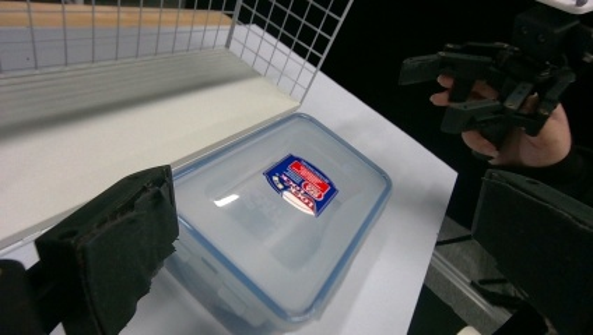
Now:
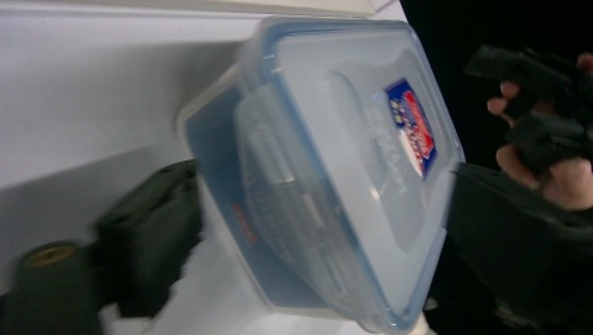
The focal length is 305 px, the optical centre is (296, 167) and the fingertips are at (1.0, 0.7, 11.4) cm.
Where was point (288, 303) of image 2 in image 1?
out of view
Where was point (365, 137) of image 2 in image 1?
[245, 211]
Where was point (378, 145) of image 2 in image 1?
[259, 211]
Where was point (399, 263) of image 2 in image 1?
[290, 280]
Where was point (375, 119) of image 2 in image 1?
[252, 196]
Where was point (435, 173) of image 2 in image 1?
[337, 203]
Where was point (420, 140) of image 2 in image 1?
[310, 190]
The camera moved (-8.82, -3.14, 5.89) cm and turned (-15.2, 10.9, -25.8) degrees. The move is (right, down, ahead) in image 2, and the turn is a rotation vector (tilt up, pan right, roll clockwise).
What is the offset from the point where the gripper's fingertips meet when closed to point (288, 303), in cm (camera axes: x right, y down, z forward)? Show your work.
Same point in image 1: out of view, so can't triangulate
Depth by eye ~ 13.8 cm
Right of the camera = (x - centre x) * depth / focal length = (288 - 296) * 13.8 / 305 = -0.4 cm
Down from the camera = (y - centre y) * depth / focal length = (303 - 167) * 13.8 / 305 = 6.2 cm
Offset = (right, down, depth) - fingertips = (-0.4, 6.2, 13.8) - (1.0, 0.7, 11.4) = (-1.4, 5.5, 2.4) cm
Is that point where the fingertips would close? no
